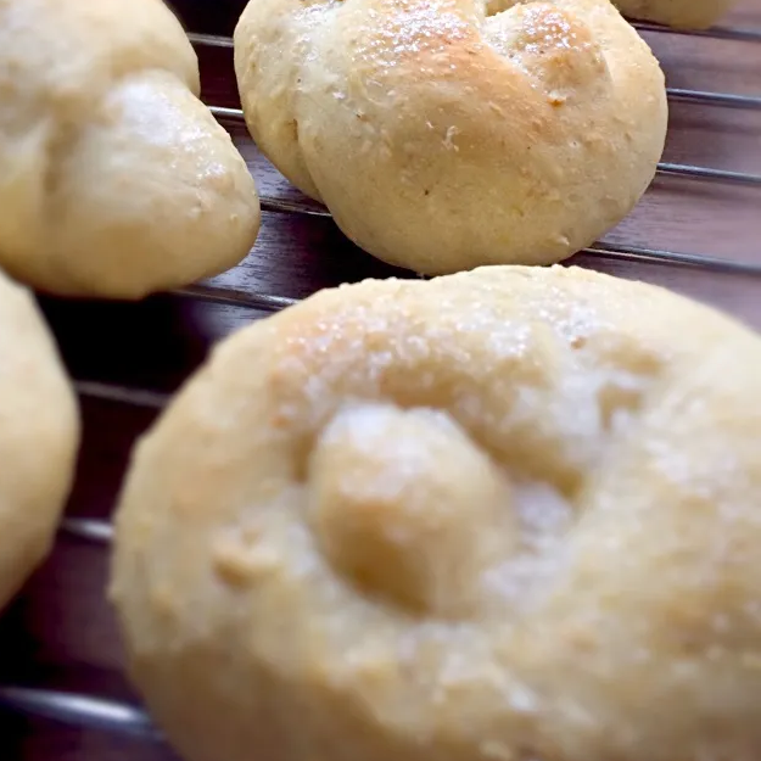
**Report the depth value at the baked bun near (x=451, y=94).
(A) 83 mm
(B) 153 mm
(C) 525 mm
(D) 284 mm**
D

